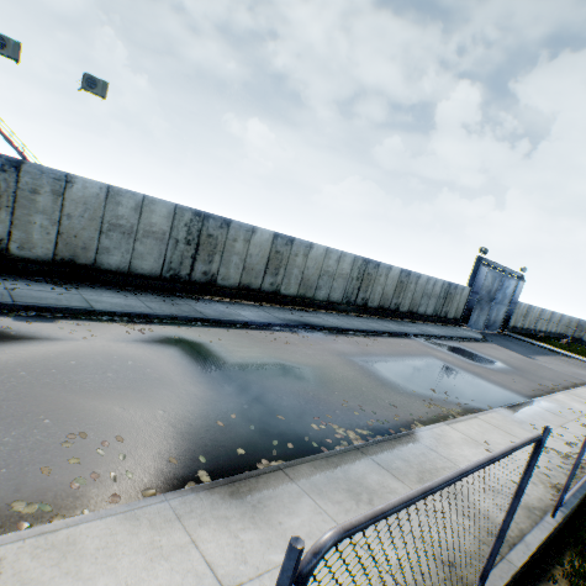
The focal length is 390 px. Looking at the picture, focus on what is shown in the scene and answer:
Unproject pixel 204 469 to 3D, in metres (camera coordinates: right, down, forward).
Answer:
(-1.32, 2.62, 5.73)

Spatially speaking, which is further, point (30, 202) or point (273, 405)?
point (30, 202)

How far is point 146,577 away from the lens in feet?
11.8

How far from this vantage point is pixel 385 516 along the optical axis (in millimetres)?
2026

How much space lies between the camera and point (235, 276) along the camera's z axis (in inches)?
687

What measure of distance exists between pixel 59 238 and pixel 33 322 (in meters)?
4.24

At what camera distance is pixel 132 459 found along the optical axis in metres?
5.51

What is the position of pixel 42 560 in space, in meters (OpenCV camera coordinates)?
(-2.29, 2.44, 3.49)

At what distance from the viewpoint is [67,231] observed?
12700 mm

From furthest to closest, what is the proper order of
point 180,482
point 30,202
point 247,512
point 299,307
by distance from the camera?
1. point 299,307
2. point 30,202
3. point 180,482
4. point 247,512

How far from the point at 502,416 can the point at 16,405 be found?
481 inches

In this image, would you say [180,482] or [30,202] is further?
[30,202]

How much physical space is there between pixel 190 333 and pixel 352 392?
510 cm

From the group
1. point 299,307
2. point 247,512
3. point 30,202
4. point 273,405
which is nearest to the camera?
point 247,512

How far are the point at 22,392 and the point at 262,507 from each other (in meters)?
4.41

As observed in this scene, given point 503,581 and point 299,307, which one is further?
point 299,307

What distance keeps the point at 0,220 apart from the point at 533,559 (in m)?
14.8

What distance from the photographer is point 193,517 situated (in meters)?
4.49

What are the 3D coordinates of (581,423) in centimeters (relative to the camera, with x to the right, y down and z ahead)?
(972, 443, 1323)

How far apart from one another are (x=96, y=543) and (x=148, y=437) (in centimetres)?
235

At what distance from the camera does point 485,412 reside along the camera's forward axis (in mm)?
11689

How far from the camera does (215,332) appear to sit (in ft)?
41.9

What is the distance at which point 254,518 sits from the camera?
475 cm
